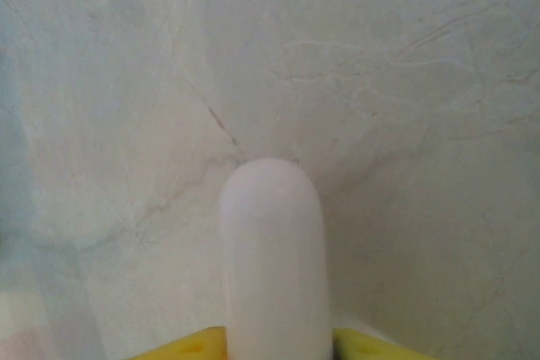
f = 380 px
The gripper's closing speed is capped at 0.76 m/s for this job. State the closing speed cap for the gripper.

0.76 m/s

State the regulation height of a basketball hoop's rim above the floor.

10 feet (about 3.05 m)

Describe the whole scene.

A smooth white object with a rounded end reaches up from the bottom of the view, with yellow parts, likely gripper fingers, on either side of it. Behind it is a pale, marble-like surface with thin darker and lighter veins. The image is a little blurry, and there is a faint patch of different colors in the lower left corner.

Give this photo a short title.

White rounded object over marbled surface

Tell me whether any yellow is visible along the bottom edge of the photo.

Yes, there is yellow along the bottom edge.

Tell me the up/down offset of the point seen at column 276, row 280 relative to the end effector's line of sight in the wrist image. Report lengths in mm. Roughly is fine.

up by 23

